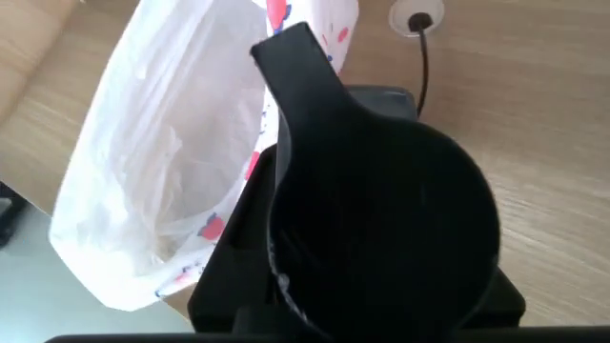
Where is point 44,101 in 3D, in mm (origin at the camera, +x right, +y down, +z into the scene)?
(-437, -115, 516)

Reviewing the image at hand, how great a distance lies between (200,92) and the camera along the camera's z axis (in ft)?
1.194

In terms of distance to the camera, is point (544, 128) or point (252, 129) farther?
point (252, 129)

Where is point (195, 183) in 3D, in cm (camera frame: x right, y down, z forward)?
(-12.4, 1.6, 35.7)

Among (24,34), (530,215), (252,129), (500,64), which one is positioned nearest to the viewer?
(530,215)

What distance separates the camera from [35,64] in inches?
21.00

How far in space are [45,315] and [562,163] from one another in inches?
59.59

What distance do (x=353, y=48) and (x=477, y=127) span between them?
160 mm

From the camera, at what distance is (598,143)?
24.3 centimetres

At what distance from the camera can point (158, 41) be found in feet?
0.992

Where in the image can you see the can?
(382, 229)

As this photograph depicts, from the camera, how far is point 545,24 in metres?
0.290

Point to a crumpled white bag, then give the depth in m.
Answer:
[163,163], 0.355 m

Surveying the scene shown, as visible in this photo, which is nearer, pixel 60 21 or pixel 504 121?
pixel 504 121

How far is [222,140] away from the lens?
364mm

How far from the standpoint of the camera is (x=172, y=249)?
0.315m

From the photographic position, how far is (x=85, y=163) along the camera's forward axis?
0.278 metres

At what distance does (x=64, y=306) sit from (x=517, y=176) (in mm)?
1409

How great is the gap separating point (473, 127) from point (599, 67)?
0.112 m
